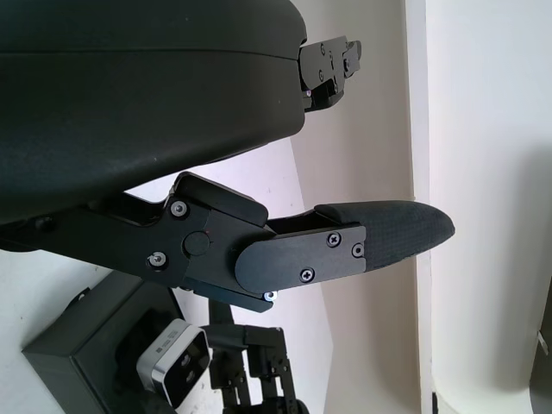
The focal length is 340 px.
How far do you reckon point (x=461, y=84) is from the box near (x=82, y=366)? Give it in centimeters. No need to be exact. Format: JSON
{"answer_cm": 65}

At what distance from the camera does the box near (x=82, y=366) appear? Give it in centimeters. No need to be exact. Format: JSON
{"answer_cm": 17}

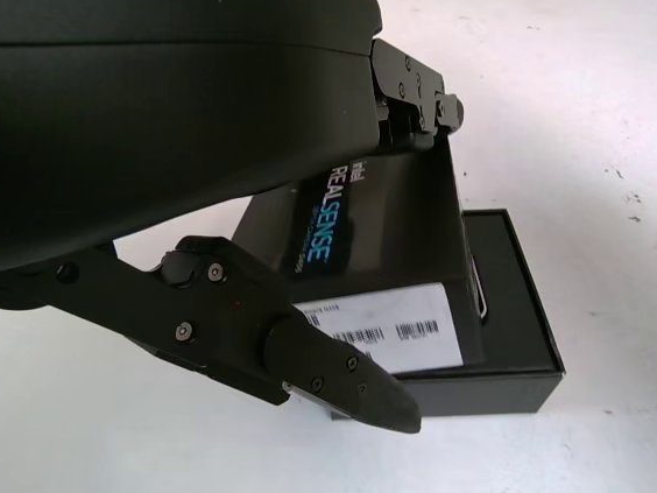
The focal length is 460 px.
How far do you reckon point (x=613, y=148) is from point (x=33, y=351)? Give it in centimeters. No need to be exact. Format: JSON
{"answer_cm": 36}

At what distance from the camera does point (x=33, y=351) appear? Give it in centimeters. No need to be exact. Format: JSON
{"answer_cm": 23}

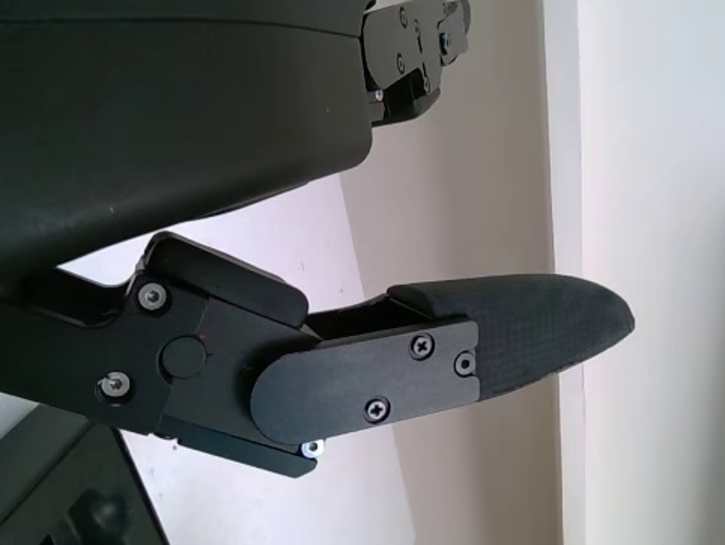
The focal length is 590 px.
How far do you reckon point (x=459, y=109) is from point (x=388, y=217)? Give it in centimeters. No need to be exact. Format: JSON
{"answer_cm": 14}

At what distance from the camera does point (x=388, y=217) appear? Give it in centimeters. No need to be exact. Format: JSON
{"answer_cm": 70}

